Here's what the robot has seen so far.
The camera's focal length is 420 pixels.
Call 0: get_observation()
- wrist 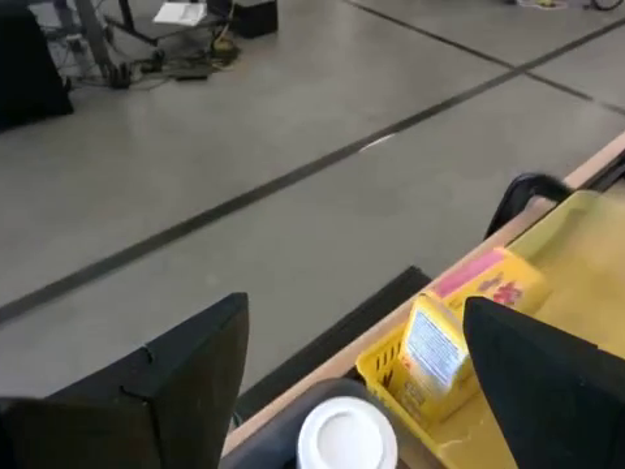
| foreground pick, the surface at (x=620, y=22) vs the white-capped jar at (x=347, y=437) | The white-capped jar at (x=347, y=437) |
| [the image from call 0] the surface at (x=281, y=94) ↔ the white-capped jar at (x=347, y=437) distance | 2.41 meters |
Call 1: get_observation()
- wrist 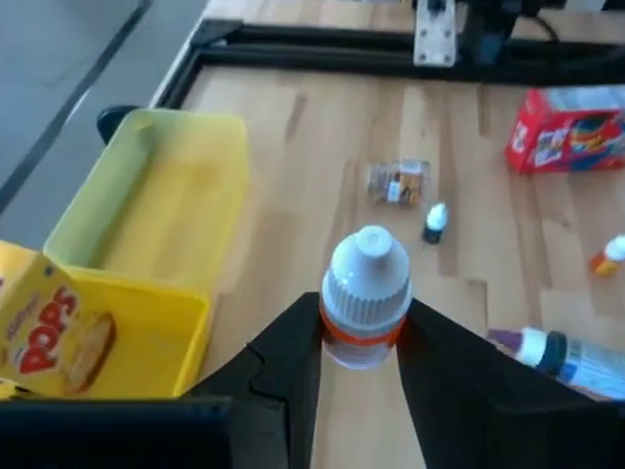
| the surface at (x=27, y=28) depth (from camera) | 2.24 meters |
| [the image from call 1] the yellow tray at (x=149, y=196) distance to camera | 0.44 meters |
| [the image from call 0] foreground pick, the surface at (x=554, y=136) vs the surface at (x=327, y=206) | The surface at (x=327, y=206) |
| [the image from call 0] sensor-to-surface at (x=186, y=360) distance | 0.07 meters |
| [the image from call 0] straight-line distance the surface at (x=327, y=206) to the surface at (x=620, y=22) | 3.24 meters |
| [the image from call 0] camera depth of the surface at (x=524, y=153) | 2.03 meters |
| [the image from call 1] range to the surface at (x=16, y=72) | 2.03 meters |
